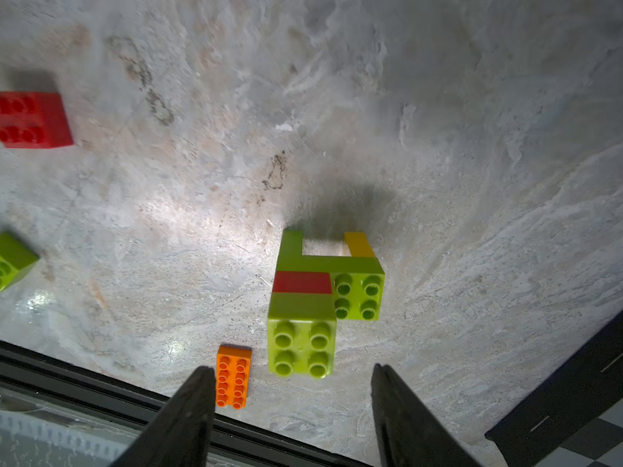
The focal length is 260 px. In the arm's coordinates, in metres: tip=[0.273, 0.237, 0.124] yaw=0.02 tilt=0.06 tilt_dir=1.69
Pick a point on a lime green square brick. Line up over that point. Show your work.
Lime green square brick: at (358, 276)
Spot straight below the gripper: (291, 335)
Error right in the picture ≈ 0.038 m
Error up in the picture ≈ 0.004 m
Picture right, in the arm's axes = (cos(yaw), sin(yaw)) = (cos(0.02), sin(0.02)) = (1.000, 0.020)
Picture up, in the arm's axes = (-sin(yaw), cos(yaw)) = (-0.020, 1.000)
Move = error right · picture right + error up · picture up = 0.038 · (1.000, 0.020) + 0.004 · (-0.020, 1.000) = (0.038, 0.005) m
Goal = tip + move = (0.273, 0.237) + (0.038, 0.005) = (0.311, 0.242) m
Distance to move = √(0.038² + 0.005²) = 0.038 m
Lined up before moving (within 0.02 m)? 0.038 ≥ 0.02, so no
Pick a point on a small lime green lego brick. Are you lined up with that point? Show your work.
Small lime green lego brick: at (0, 261)
Spot straight below the gripper: (291, 335)
Error right in the picture ≈ -0.225 m
Error up in the picture ≈ -0.017 m, after correcting for the viewing angle (in raw pixels, the point is above the landing spot)
Picture right, in the arm's axes = (cos(yaw), sin(yaw)) = (cos(0.02), sin(0.02)) = (1.000, 0.020)
Picture up, in the arm's axes = (-sin(yaw), cos(yaw)) = (-0.020, 1.000)
Move = error right · picture right + error up · picture up = -0.225 · (1.000, 0.020) + (-0.017) · (-0.020, 1.000) = (-0.225, -0.022) m
Goal = tip + move = (0.273, 0.237) + (-0.225, -0.022) = (0.048, 0.215) m
Distance to move = √((-0.225)² + (-0.022)²) = 0.226 m
Lined up (within 0.02 m)? 0.226 ≥ 0.02, so no
